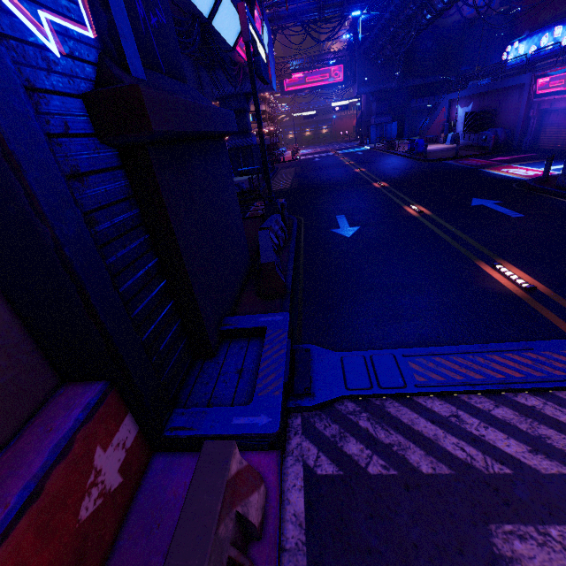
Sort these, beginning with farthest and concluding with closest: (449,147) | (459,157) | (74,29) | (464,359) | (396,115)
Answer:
(396,115), (449,147), (459,157), (464,359), (74,29)

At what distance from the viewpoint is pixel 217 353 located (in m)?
5.05

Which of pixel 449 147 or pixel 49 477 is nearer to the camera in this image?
pixel 49 477

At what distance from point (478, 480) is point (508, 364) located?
6.22ft

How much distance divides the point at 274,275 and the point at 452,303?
370 cm

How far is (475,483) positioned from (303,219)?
1095 cm

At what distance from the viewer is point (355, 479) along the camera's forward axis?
3.13 m

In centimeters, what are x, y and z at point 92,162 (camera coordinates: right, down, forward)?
(-205, -130, 304)

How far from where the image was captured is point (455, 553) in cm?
251

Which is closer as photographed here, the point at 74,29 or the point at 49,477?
the point at 49,477

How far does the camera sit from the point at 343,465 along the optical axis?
10.8 feet

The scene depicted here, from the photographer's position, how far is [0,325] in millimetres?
2533

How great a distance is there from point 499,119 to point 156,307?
3044 cm

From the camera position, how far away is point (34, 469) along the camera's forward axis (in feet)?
7.34

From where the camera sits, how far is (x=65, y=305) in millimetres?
2594

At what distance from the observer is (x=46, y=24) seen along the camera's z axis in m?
2.62

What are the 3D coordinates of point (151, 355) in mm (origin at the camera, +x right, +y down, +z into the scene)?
(-1738, 966, 3746)

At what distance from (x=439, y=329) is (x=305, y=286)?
317 cm

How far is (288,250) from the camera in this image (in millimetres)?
9023

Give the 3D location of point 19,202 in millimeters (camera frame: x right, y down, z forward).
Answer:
(-2008, -611, 2160)

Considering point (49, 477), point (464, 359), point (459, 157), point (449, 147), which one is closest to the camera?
point (49, 477)

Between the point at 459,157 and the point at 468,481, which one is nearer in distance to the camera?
the point at 468,481

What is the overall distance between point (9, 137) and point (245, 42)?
10.5 meters
